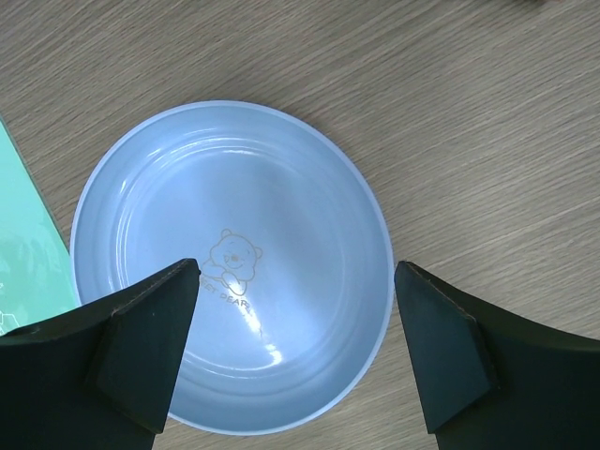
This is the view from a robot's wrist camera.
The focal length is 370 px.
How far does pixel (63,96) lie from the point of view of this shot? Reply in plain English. That's 25.0 centimeters.
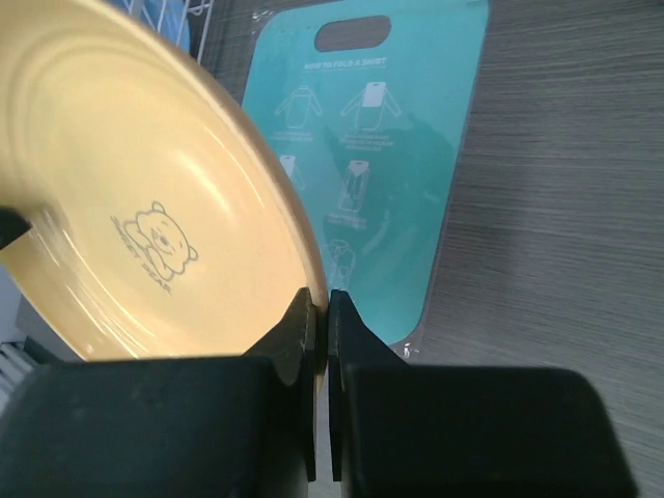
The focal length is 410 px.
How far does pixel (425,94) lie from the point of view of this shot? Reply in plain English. That's 32.7 centimeters.
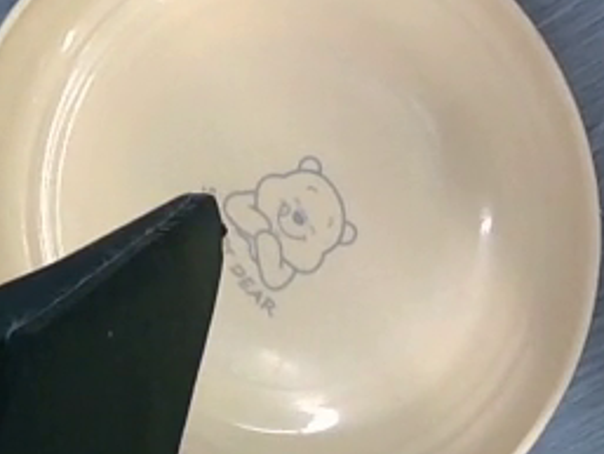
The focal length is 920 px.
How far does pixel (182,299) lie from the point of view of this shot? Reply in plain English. That's 13.9 centimeters.
